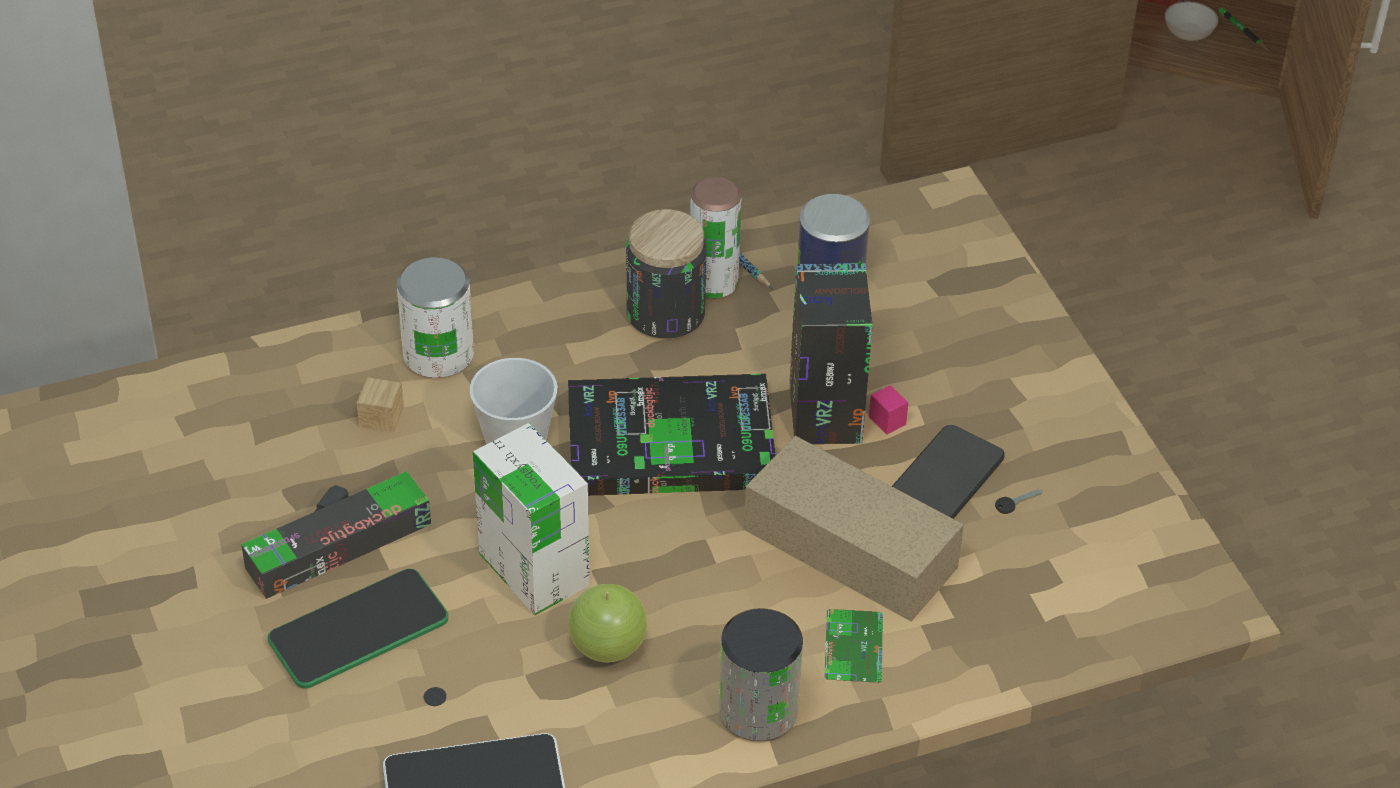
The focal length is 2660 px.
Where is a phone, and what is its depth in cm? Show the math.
Location: (950, 470)
Edge pixels: (925, 449), (975, 491)
Span in pixels = sqrt((975 - 925)^2 + (491 - 449)^2) = 65 px
Actual span: about 6.9 cm
Depth = focal length * actual span / span in pixels = 2660 * 6.9 / 65 = 282.4 cm
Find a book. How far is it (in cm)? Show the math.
Location: (670, 433)
Edge pixels: (570, 438), (772, 430)
Span in pixels = sqrt((772 - 570)^2 + (438 - 430)^2) = 202 px
Actual span: about 20.4 cm
Depth = focal length * actual span / span in pixels = 2660 * 20.4 / 202 = 268.6 cm
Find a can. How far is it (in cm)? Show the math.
Location: (760, 674)
Edge pixels: (757, 740), (763, 608)
Span in pixels = sqrt((763 - 757)^2 + (740 - 608)^2) = 132 px
Actual span: about 12.5 cm
Depth = focal length * actual span / span in pixels = 2660 * 12.5 / 132 = 251.9 cm
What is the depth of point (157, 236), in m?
4.045
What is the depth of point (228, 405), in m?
2.736
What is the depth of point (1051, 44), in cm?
407.0
